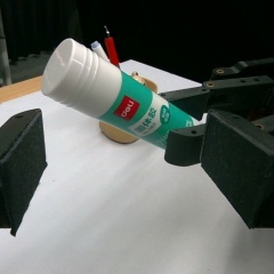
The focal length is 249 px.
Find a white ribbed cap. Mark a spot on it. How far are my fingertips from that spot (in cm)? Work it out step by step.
Where the fingertips would meet: pixel (127, 141), depth ≈ 11.2 cm
White ribbed cap: pixel (72, 71), depth ≈ 9.3 cm
Ahead = object depth − fingertip depth = 9.3 − 11.2 = -1.9 cm
Right of the fingertips ≈ -2.2 cm
Down from the fingertips ≈ -2.7 cm
Straight-line distance = √(ahead² + right² + down²) = √((-1.9)² + (-2.2)² + (-2.7)²) = 4.0 cm
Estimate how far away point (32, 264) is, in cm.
21.9
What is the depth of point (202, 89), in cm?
16.0
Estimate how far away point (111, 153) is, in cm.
35.6
